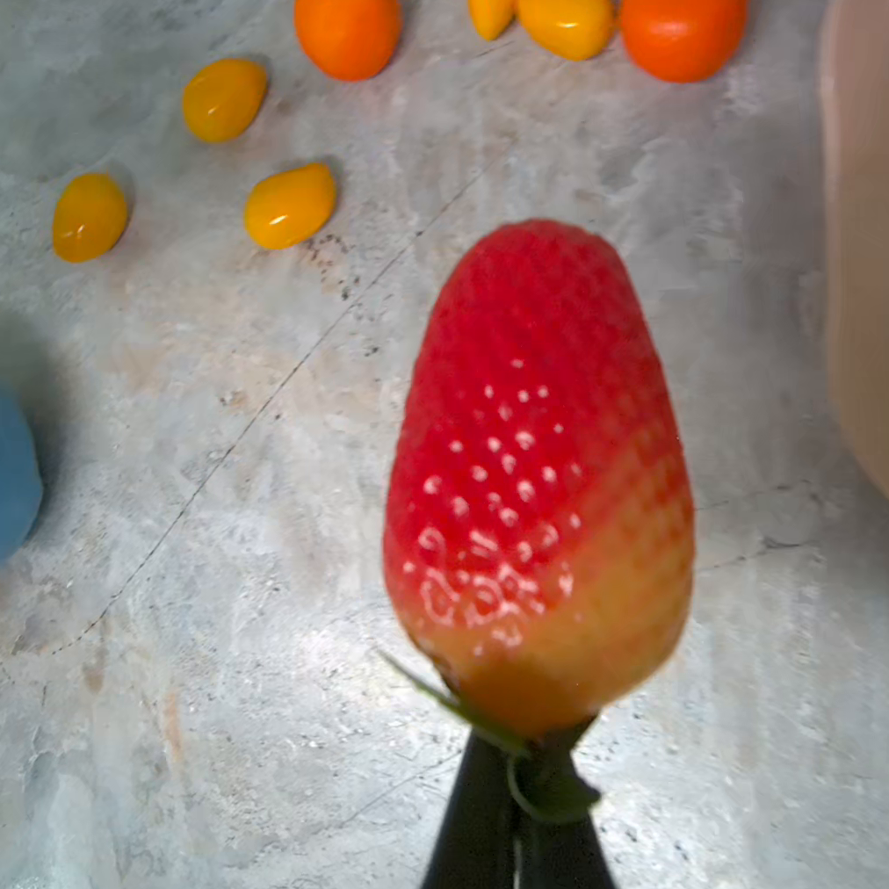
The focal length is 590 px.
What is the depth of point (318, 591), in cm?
22.8
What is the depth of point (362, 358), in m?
0.236
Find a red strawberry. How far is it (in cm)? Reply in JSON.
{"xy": [538, 517], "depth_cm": 6.6}
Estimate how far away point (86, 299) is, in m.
0.270
